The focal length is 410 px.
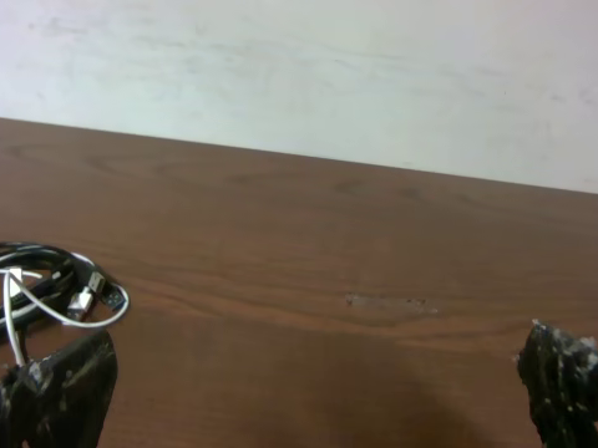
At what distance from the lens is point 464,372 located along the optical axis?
297 millimetres

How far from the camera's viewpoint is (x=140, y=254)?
384 mm

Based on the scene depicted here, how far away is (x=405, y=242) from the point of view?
1.443 feet

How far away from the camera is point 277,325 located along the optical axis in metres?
0.323

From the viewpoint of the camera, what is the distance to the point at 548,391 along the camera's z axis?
0.084 m

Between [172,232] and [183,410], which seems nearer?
[183,410]

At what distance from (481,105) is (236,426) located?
0.514m

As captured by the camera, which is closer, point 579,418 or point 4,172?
point 579,418

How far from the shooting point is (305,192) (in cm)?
51.6

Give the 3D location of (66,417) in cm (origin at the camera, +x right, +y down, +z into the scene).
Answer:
(-4.6, 3.8, 8.0)

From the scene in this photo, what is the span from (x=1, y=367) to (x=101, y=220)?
183 millimetres

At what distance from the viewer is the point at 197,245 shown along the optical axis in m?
0.402

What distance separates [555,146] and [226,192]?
1.555ft

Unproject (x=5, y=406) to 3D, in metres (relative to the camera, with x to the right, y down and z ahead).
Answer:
(-0.046, 0.029, 0.064)

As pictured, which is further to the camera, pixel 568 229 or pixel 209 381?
pixel 568 229

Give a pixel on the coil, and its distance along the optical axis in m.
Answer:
[9,299], 0.292 m

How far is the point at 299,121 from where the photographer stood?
0.590 m

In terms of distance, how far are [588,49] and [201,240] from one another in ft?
1.780
